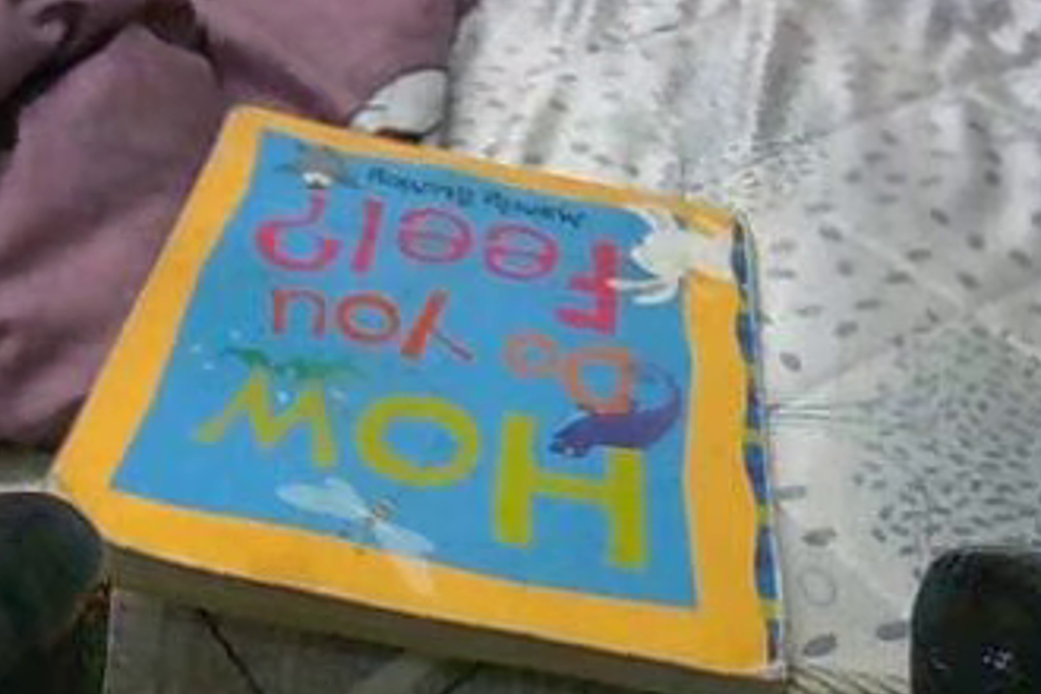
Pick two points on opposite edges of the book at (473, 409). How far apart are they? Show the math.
Physical span: about 16.4 cm
Edge pixels: (121, 335), (763, 470)
Apparent span = sqrt((763 - 121)^2 + (470 - 335)^2) = 656 px
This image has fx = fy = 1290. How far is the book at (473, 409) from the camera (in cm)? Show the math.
Depth = focal length * physical span / apparent span = 1290 * 16.4 / 656 = 32.2 cm
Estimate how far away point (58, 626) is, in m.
0.088
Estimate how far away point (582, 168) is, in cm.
43.8
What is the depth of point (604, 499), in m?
0.307
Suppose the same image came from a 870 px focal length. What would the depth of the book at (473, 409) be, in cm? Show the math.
Depth = focal length * physical span / apparent span = 870 * 16.4 / 656 = 21.7 cm
